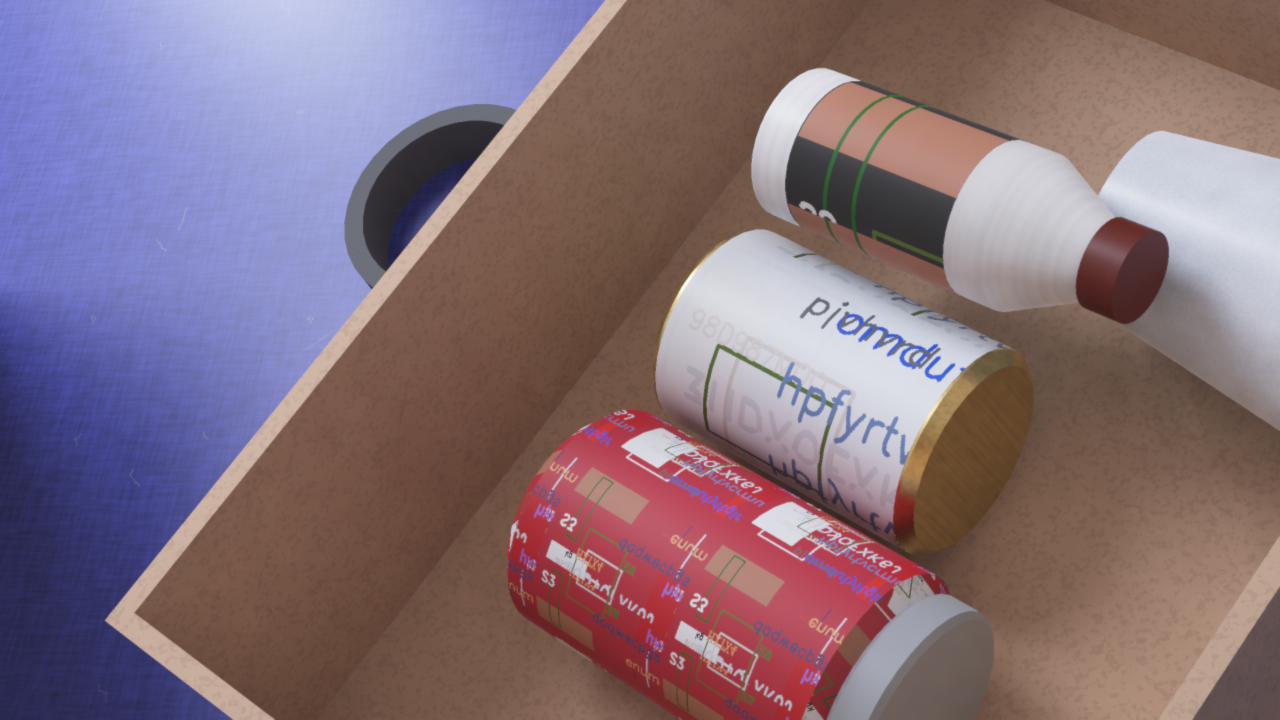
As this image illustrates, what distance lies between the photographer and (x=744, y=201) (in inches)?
32.70

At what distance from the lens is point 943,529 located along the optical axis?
708 mm

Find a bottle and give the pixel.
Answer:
[949, 201]

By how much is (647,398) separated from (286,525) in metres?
0.150

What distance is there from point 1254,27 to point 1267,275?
138 millimetres

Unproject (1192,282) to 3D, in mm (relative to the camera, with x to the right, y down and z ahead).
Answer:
(170, -24, 671)

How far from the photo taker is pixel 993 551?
0.727m

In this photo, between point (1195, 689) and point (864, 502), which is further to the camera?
point (864, 502)

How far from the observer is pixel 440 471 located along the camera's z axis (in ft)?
2.536

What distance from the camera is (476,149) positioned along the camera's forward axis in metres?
0.884

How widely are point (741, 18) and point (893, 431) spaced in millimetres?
193

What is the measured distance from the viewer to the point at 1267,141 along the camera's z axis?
770 millimetres

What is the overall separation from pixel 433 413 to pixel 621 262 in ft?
0.320

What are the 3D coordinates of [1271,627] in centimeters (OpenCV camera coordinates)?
(16.7, 7.1, 57.8)

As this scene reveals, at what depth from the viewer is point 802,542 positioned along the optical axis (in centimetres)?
66.7

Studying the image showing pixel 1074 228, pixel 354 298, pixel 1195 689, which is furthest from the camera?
pixel 354 298

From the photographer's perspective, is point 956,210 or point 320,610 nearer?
point 956,210

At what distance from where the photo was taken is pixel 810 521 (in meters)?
0.678
